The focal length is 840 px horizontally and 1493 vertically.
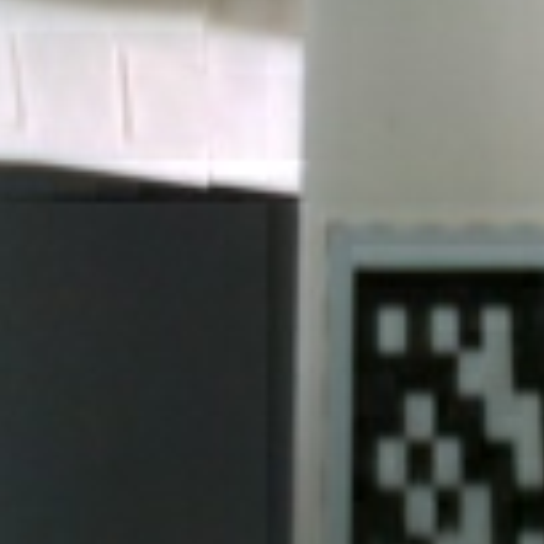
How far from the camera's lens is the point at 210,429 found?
241mm

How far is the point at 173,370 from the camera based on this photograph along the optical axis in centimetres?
23.5

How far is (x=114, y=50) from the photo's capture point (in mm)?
162

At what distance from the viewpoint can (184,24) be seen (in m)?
0.160

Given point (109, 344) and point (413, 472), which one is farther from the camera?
point (109, 344)

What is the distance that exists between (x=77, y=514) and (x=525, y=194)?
20.4 cm

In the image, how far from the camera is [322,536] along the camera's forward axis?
0.072m

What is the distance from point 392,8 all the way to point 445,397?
0.024m

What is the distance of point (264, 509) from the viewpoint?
0.251 metres

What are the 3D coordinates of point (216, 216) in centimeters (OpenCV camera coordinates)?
(-1.4, -0.8, 21.5)

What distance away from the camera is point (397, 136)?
0.080 meters

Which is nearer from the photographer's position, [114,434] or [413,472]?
[413,472]

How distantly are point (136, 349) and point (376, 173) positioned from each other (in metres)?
0.161

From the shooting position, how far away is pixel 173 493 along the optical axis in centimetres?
25.2

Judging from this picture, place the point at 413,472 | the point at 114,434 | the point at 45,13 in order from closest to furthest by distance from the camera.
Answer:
the point at 413,472
the point at 45,13
the point at 114,434

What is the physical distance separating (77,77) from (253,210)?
0.058 meters

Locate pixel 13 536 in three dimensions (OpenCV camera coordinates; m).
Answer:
(-0.075, 0.044, 0.265)

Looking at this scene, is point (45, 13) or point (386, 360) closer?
point (386, 360)

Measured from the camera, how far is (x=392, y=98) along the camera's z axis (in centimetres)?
8.1

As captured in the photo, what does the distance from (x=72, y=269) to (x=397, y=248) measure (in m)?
0.161

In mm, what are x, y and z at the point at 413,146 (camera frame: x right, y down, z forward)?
(13, -7, 79)

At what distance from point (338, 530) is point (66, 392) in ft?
0.591

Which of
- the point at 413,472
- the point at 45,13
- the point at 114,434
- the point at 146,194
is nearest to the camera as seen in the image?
the point at 413,472
